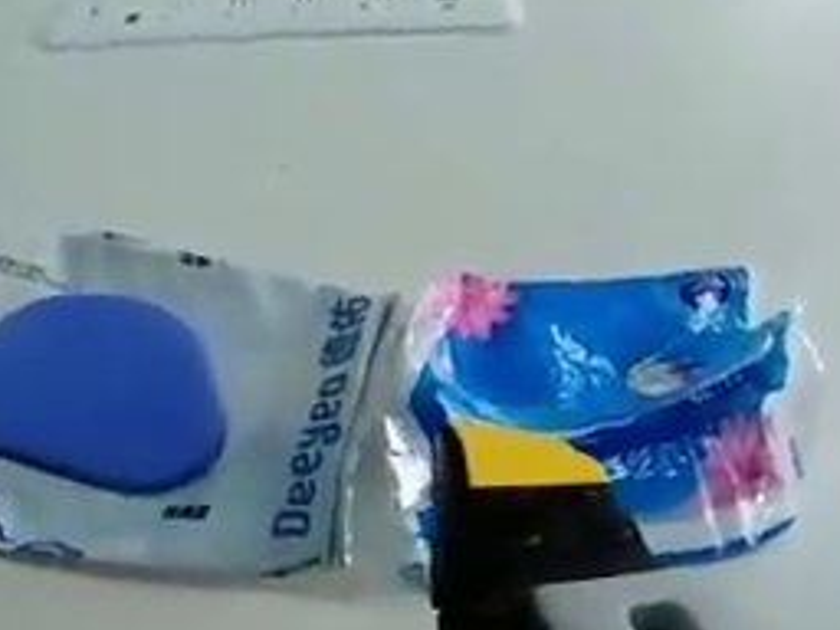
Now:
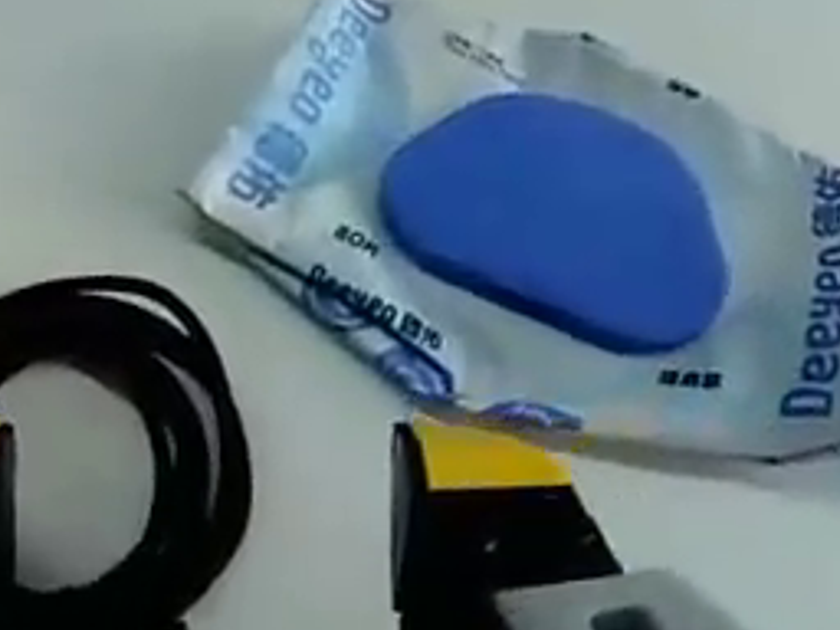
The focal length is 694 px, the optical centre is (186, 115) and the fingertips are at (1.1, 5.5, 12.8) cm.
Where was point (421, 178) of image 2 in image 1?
out of view
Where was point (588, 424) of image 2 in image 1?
[89, 554]
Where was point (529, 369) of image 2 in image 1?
[60, 516]
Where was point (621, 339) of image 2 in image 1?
[126, 486]
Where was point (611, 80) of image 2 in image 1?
[133, 267]
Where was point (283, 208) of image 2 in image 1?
out of view
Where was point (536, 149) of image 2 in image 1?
[63, 341]
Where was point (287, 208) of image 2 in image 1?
out of view
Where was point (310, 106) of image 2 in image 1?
out of view
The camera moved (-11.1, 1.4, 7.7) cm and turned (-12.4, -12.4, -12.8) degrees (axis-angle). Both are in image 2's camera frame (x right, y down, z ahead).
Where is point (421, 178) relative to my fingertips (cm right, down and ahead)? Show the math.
In image 1: out of view, so can't triangulate
Depth by eye ≈ 19.9 cm
Right of the camera ≈ 7.1 cm
Down from the camera ≈ 1.9 cm
Offset = (right, down, depth) − fingertips = (7.1, 1.9, 19.9) − (1.1, 5.5, 12.8) = (6.0, -3.6, 7.1) cm
Between the fingers? no
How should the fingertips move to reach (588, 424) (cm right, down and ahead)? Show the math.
In image 1: (89, 554)
Lens distortion: too large to triangulate
Depth by eye ≈ 14.0 cm
Right of the camera ≈ 10.1 cm
Down from the camera ≈ 7.8 cm
Offset = (right, down, depth) − fingertips = (10.1, 7.8, 14.0) − (1.1, 5.5, 12.8) = (9.0, 2.3, 1.2) cm
Between the fingers? no
